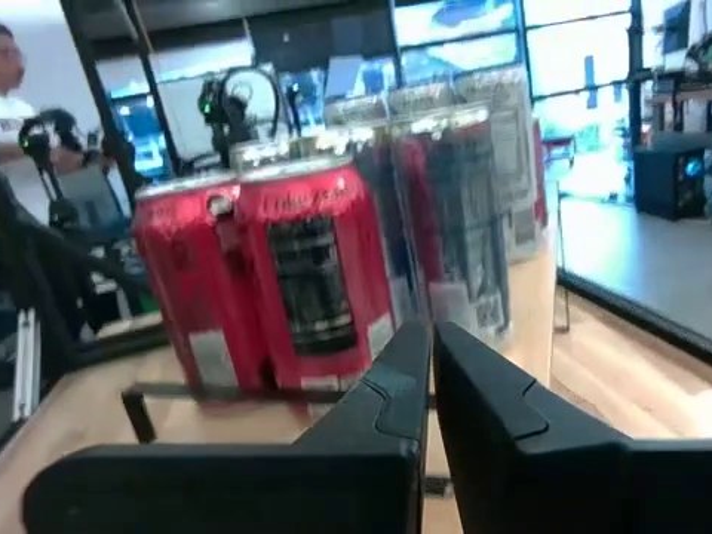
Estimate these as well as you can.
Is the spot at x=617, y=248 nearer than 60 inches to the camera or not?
No
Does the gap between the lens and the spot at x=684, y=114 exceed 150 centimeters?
Yes
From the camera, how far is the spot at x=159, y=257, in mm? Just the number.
240
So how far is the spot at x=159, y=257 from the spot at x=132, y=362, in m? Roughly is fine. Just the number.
0.54
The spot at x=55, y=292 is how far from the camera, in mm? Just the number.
741
